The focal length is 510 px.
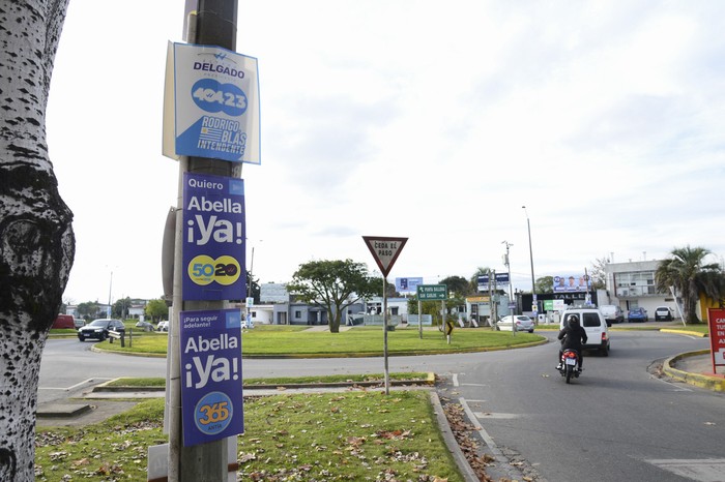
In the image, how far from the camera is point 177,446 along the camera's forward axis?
3.39 meters

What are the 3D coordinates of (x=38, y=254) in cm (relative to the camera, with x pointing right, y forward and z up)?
(-144, 226, -6)

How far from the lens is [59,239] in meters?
2.38

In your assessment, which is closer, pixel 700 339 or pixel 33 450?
pixel 33 450

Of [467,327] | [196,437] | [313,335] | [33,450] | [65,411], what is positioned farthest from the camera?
[467,327]

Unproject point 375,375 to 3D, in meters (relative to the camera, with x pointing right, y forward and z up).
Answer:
(0.35, 13.77, -3.66)

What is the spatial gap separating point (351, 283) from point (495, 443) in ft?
125

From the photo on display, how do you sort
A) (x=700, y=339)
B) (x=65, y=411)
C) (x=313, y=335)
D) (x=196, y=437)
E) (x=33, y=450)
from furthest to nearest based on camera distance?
(x=313, y=335)
(x=700, y=339)
(x=65, y=411)
(x=196, y=437)
(x=33, y=450)

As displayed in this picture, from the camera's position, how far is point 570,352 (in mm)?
12336

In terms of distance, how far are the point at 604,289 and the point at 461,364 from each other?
228ft

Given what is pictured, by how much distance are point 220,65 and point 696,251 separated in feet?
148

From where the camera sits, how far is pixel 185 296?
3.41m

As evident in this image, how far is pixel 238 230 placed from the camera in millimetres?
3670

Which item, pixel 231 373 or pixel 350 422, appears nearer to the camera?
pixel 231 373

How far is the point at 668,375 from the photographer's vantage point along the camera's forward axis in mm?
13781

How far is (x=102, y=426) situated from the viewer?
8.46 metres

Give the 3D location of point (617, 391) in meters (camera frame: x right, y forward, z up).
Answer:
(5.63, 11.23, -3.33)

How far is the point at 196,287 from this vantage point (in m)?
3.44

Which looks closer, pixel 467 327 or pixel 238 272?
pixel 238 272

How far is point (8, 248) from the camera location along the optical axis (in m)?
2.14

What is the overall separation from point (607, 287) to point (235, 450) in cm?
7496

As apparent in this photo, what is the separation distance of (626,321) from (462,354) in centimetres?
4689

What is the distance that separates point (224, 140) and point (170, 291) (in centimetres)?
115
